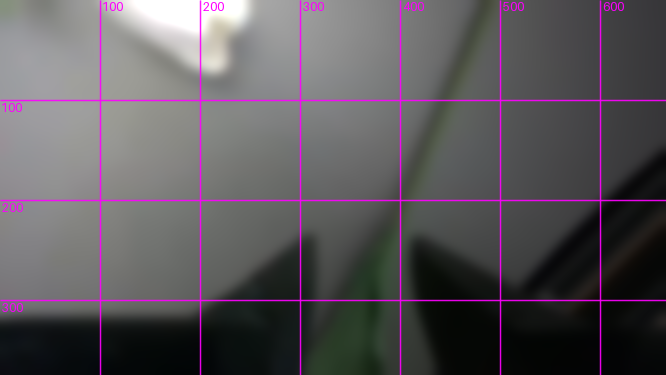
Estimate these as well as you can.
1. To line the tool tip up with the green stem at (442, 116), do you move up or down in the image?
up
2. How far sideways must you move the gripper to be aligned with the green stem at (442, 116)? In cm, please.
3.3 centimeters right
